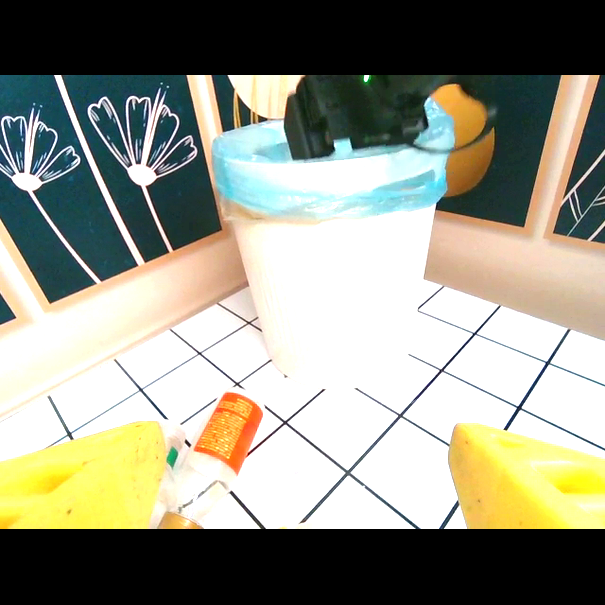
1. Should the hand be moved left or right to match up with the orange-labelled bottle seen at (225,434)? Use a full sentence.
Relative to the end effector, the orange-labelled bottle seen at (225,434) falls on the left.
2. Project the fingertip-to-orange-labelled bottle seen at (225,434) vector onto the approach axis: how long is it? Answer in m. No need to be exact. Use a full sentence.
For the fingertips to be even with the orange-labelled bottle seen at (225,434), the arm must advance 0.22 m.
